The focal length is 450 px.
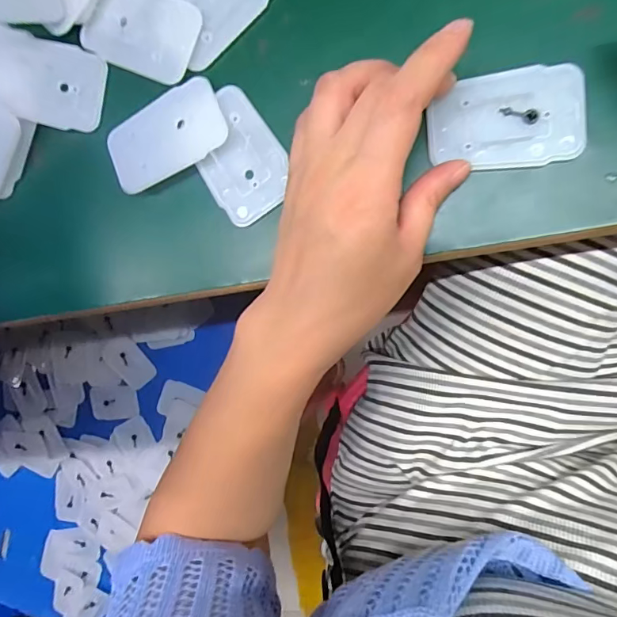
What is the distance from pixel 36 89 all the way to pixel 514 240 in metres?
0.275

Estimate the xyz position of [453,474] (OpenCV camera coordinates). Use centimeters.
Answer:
(10.0, 11.4, 31.1)

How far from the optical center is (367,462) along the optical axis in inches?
14.13

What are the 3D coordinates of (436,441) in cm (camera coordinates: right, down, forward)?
(9.0, 9.4, 31.9)

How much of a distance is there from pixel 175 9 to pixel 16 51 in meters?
0.096

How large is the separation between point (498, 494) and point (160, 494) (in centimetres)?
21.2

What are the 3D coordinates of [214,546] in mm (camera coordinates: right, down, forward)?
(-54, 136, 260)

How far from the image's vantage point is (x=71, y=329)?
598 millimetres

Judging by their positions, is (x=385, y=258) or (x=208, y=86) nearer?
(x=385, y=258)

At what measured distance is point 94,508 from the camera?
0.623 meters

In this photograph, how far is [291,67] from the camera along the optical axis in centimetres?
23.7

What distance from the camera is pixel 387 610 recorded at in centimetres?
19.8

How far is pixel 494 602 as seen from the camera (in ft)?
0.696

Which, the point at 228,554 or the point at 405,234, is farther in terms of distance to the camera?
the point at 228,554

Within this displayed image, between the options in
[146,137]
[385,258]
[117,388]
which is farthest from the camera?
[117,388]

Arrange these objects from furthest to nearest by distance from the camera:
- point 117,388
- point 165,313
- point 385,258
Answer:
point 117,388 → point 165,313 → point 385,258

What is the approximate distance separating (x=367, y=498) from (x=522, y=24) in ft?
1.093

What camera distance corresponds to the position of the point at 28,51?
0.255m

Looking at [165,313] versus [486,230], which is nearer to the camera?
[486,230]

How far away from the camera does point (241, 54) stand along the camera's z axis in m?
0.240

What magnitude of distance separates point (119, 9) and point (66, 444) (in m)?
0.559

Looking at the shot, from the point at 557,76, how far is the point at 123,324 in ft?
1.721

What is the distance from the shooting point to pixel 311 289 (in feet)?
0.635
